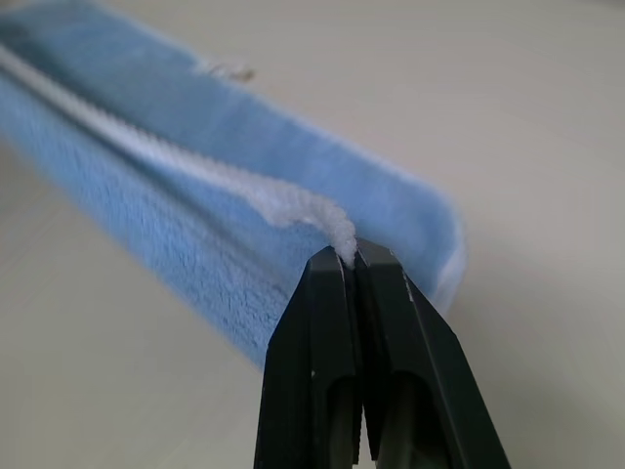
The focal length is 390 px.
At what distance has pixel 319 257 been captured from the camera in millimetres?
79

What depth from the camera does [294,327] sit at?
66 mm

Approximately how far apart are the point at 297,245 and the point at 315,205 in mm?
13

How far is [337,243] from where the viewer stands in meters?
0.09

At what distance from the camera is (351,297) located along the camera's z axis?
3.01 inches

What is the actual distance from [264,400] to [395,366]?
0.80 inches

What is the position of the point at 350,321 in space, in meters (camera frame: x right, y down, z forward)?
(0.007, 0.014, 0.064)

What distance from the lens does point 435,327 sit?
65 millimetres

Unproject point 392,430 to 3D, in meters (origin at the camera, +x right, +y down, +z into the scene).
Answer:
(0.013, 0.031, 0.062)

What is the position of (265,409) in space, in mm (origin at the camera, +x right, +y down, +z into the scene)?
(-6, 26, 57)

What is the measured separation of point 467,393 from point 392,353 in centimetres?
1.2

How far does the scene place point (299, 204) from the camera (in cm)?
9.5

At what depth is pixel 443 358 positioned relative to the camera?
6.1cm

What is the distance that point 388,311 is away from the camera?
65 mm

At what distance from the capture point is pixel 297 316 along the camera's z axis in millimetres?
68
